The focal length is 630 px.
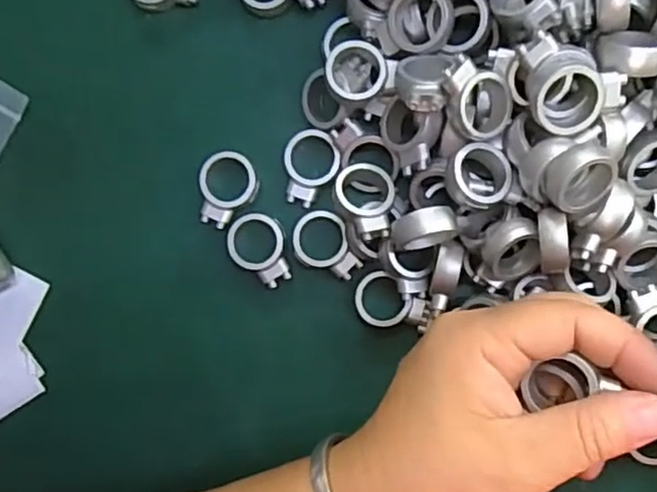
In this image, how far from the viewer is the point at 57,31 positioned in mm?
318

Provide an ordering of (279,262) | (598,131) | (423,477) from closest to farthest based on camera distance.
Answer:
(423,477), (598,131), (279,262)

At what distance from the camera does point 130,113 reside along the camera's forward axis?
1.020ft

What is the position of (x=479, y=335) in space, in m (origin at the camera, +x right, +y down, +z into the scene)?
(0.049, 0.029, 0.199)

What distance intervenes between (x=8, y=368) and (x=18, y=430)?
0.117ft

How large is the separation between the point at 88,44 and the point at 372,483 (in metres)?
0.243

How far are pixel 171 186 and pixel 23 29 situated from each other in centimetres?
10.3

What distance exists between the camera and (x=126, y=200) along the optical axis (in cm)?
31.0

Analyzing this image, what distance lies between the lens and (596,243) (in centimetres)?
24.4

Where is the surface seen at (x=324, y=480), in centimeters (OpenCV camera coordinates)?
(-0.1, 8.2, 21.4)

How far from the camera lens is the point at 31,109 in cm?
31.5

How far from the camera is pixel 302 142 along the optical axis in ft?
0.966

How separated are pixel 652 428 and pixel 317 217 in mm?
163

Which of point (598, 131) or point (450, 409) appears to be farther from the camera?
point (598, 131)

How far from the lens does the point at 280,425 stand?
0.295 meters

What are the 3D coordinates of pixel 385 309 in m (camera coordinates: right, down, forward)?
(0.026, 0.029, 0.283)

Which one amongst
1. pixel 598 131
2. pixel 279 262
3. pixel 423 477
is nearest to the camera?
pixel 423 477

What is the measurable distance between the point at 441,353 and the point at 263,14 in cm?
18.2

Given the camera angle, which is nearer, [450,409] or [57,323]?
[450,409]

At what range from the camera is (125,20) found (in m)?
0.310

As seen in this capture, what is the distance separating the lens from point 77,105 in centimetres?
31.3

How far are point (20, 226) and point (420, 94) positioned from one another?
7.89 inches

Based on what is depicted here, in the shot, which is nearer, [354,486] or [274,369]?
[354,486]
